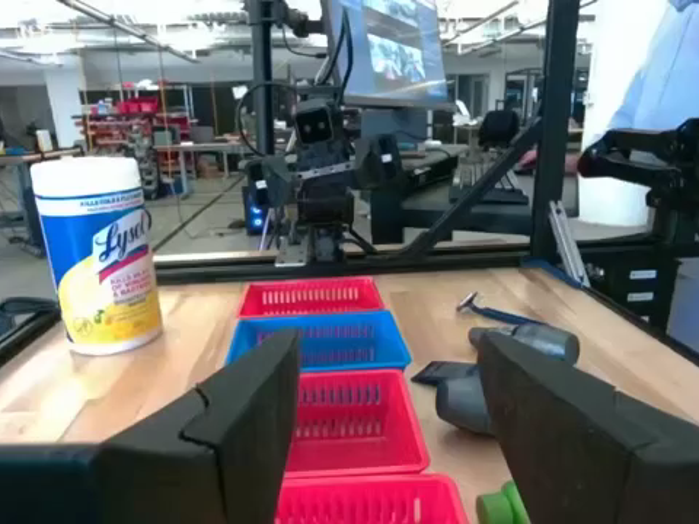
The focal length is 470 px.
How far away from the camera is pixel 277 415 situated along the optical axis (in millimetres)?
84

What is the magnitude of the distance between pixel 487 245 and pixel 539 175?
6.54 inches

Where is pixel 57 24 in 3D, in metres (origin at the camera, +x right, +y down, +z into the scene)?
(-2.589, -2.113, 4.152)

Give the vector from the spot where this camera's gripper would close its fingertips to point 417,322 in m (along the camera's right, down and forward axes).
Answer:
(0.076, 0.056, 0.487)

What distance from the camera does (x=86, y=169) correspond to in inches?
19.27

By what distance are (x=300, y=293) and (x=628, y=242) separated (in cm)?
59.6

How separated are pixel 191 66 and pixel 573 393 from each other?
4918 mm

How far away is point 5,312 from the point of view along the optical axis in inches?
24.18

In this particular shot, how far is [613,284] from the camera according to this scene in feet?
2.703

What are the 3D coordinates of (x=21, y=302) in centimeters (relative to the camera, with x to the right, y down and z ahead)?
(-43.8, 5.3, 62.2)

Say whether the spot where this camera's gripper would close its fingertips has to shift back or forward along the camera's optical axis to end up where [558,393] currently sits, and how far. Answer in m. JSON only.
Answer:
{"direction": "back", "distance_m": 0.035}

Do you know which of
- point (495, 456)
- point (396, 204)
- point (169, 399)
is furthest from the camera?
point (396, 204)

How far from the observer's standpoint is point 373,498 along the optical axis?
26.7cm

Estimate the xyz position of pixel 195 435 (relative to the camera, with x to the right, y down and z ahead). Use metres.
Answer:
(-0.020, 0.022, 0.060)

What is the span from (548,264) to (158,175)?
4435 mm

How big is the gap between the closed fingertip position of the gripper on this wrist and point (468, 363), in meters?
0.375

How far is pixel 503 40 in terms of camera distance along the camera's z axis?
4.082 m

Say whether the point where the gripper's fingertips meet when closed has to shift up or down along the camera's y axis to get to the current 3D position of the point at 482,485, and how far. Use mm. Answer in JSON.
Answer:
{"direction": "down", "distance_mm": 135}

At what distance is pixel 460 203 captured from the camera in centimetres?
78.6

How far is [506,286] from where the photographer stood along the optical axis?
71.0 centimetres

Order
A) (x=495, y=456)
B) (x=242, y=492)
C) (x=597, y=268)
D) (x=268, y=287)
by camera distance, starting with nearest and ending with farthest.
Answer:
(x=242, y=492) → (x=495, y=456) → (x=268, y=287) → (x=597, y=268)

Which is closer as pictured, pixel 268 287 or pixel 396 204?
pixel 268 287

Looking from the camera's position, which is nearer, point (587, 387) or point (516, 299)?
point (587, 387)

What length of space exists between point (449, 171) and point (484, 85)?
3226 millimetres

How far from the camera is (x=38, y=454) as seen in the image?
3.5 centimetres

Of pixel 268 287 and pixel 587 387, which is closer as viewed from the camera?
pixel 587 387

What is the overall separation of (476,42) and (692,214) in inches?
150.63
